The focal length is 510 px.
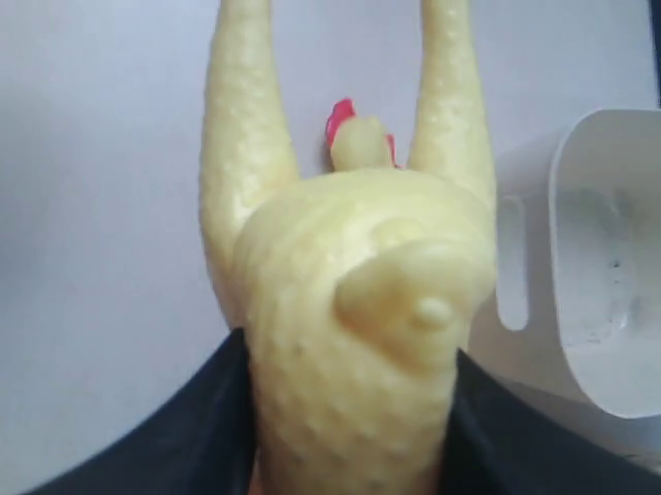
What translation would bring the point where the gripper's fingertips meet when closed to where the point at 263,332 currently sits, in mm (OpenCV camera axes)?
(-13, -15, -29)

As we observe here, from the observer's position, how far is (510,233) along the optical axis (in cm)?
34.3

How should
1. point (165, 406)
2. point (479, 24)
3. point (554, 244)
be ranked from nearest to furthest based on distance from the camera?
point (165, 406) → point (554, 244) → point (479, 24)

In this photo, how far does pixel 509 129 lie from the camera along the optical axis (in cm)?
46.4

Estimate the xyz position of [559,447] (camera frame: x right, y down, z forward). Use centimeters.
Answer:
(3.0, 2.9, 6.8)

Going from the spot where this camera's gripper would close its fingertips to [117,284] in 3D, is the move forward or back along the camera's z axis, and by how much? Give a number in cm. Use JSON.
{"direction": "forward", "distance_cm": 20.6}

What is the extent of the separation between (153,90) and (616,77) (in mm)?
449

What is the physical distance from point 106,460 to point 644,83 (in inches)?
24.30

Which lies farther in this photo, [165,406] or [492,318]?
[492,318]

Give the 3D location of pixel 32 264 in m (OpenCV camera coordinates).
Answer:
(-0.179, 0.023, 0.310)

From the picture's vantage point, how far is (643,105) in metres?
0.53

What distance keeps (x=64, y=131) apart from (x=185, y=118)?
7.5 cm

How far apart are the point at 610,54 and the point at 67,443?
22.71 inches

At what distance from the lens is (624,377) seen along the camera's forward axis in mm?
397

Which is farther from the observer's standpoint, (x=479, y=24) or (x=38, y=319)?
(x=479, y=24)

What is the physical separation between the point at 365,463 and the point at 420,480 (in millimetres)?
11

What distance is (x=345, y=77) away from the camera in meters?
0.40

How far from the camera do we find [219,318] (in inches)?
13.67

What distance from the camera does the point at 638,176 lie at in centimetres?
45.1

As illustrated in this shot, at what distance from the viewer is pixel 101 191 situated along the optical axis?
0.33 meters

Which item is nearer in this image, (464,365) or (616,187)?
(464,365)

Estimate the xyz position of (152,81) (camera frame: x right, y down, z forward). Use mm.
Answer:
(-119, -98, 345)

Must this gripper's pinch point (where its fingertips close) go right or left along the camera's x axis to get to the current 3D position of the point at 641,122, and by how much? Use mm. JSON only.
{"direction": "right", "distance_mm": 216}

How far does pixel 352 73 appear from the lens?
15.94 inches

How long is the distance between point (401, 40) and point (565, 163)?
0.17 metres

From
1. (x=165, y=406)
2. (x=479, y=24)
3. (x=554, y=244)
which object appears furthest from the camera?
(x=479, y=24)

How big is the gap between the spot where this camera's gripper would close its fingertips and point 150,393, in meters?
0.25
